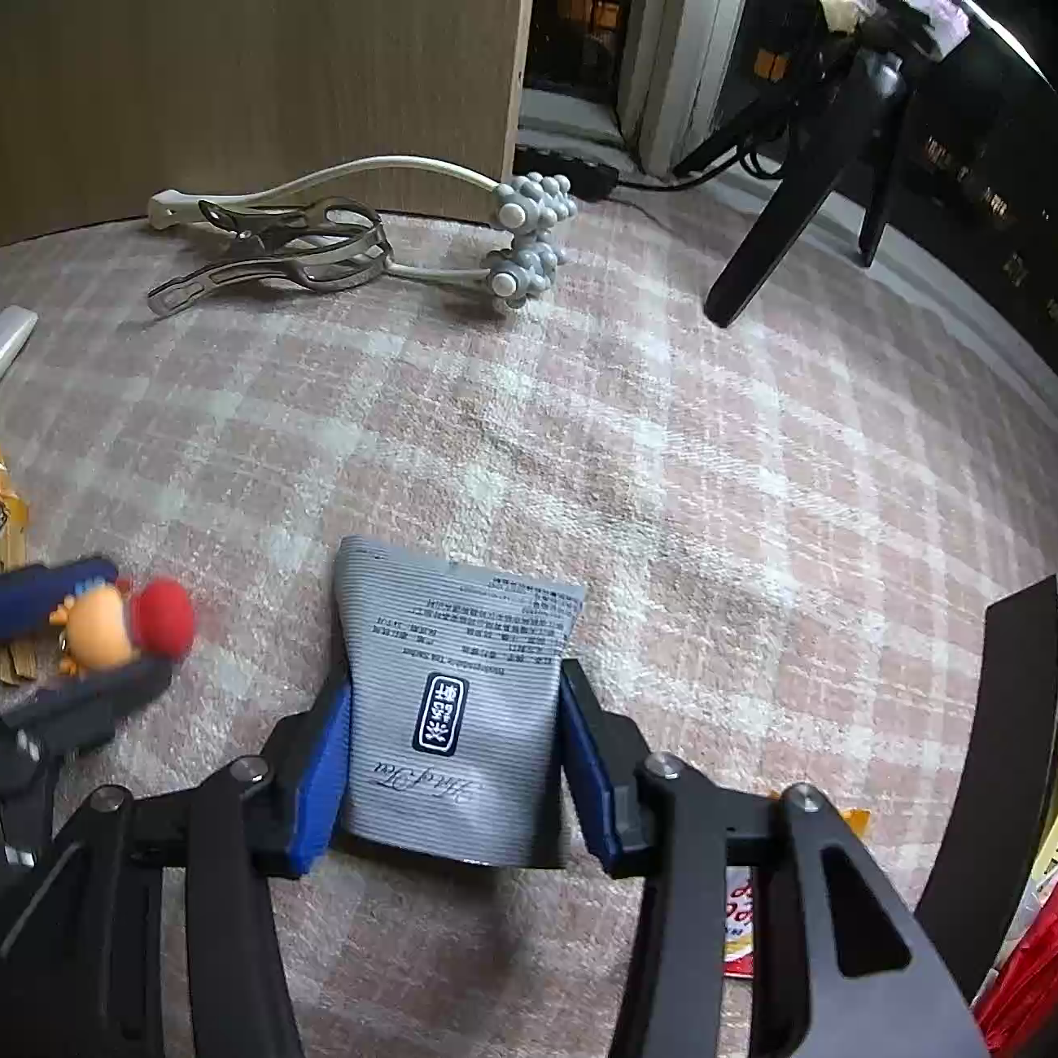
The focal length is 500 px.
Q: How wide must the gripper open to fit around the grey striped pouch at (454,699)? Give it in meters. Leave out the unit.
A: 0.044
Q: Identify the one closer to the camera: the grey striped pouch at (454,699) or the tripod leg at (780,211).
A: grey striped pouch
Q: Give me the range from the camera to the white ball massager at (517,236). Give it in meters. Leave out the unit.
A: 0.146
